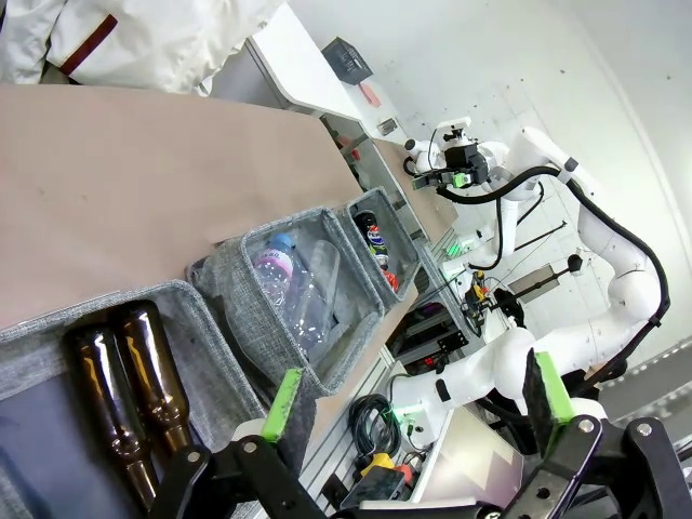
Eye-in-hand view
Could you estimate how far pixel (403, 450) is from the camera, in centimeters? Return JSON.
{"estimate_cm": 90.5}

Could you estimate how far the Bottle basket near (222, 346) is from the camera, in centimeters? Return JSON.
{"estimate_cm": 37.7}

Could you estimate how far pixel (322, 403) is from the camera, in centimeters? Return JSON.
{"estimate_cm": 56.1}

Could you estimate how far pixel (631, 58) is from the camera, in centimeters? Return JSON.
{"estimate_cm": 211.9}

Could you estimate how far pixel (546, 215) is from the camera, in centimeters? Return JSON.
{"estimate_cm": 281.8}

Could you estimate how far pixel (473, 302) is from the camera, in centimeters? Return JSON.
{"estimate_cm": 217.3}

